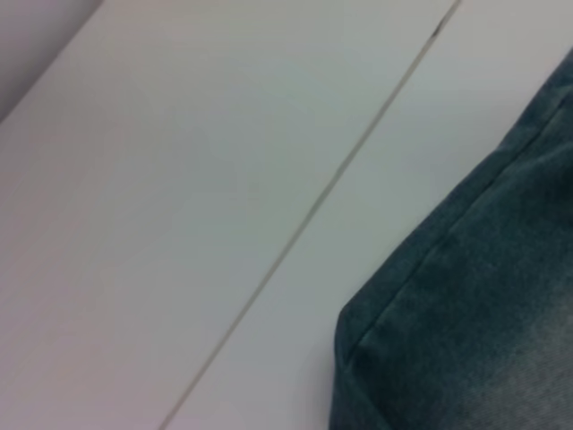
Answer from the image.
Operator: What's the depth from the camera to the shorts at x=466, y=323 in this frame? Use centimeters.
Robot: 23.6
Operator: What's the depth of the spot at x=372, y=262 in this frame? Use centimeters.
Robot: 28.3
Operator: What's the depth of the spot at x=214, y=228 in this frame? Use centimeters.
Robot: 37.1
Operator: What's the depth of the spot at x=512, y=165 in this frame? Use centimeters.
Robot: 26.6
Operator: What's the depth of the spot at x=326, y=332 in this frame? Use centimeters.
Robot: 27.6
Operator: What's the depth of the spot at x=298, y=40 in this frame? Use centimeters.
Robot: 43.9
